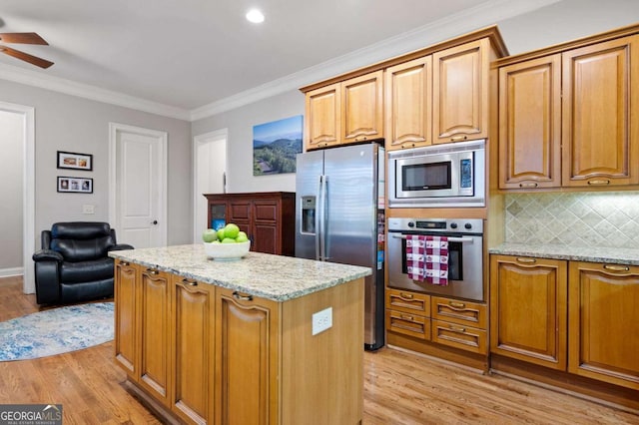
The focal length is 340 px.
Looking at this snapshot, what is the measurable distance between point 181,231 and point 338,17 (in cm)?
453

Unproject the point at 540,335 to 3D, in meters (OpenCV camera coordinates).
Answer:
(1.49, 0.83, 2.29)

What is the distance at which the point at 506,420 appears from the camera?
1.92 meters

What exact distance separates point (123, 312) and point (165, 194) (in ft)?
13.2

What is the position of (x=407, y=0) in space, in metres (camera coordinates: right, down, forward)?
(0.73, -1.76, 2.82)

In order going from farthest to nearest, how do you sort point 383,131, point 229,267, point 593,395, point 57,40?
point 57,40 → point 383,131 → point 593,395 → point 229,267

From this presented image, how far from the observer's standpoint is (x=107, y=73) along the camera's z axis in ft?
14.5

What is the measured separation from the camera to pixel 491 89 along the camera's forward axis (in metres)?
2.52

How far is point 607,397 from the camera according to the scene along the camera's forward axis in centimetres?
212

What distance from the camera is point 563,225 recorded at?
2.63 metres

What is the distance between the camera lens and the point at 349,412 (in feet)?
5.24

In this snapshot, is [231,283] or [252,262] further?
[252,262]

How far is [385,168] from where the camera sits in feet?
9.61

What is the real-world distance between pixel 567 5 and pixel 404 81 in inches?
52.3

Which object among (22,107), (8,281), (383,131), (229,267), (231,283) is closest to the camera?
(231,283)

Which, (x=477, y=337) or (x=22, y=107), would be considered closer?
(x=477, y=337)

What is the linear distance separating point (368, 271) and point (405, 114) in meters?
1.68

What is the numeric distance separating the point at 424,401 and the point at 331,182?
1.83 m

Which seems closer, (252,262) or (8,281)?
(252,262)

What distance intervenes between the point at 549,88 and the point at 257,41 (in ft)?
8.83

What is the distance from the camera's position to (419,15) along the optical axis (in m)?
3.04

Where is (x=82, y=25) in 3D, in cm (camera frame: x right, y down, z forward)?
(-227, -179, 326)

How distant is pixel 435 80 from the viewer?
8.75ft
